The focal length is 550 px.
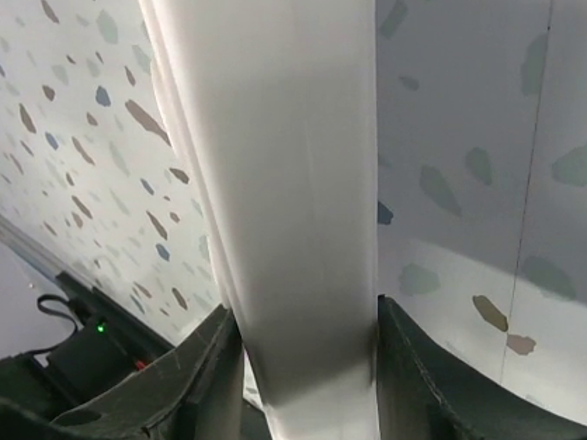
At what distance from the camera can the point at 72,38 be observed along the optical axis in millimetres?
242

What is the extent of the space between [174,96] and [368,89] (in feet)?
0.089

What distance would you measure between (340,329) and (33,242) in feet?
1.848

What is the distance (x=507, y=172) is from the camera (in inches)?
4.99

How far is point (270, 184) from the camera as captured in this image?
8.8cm

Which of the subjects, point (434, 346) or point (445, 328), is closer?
point (434, 346)

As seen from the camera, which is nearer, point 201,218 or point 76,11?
point 76,11

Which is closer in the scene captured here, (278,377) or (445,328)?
(278,377)

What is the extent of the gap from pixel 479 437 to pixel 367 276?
46 millimetres

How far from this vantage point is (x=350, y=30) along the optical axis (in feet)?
0.239

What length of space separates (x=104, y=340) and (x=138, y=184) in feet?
0.850

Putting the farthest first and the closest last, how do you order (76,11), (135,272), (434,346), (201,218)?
(135,272) > (201,218) > (76,11) > (434,346)

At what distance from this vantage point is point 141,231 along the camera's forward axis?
331mm

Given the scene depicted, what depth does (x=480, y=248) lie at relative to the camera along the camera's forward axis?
0.481 feet

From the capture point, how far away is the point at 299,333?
113 mm

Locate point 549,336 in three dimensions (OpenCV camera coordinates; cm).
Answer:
(7.1, 3.2, 14.8)

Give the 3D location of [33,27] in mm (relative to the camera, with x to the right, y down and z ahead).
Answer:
(-120, -89, 263)

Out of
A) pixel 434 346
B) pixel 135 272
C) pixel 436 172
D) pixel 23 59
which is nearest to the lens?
pixel 434 346

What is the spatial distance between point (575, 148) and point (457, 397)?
0.196 feet

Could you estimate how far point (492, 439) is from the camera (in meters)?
0.063

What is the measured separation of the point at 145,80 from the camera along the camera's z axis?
219 millimetres

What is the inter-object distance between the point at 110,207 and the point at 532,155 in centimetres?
28.0

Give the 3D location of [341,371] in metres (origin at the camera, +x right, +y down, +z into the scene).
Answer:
(0.011, 0.035, 0.126)
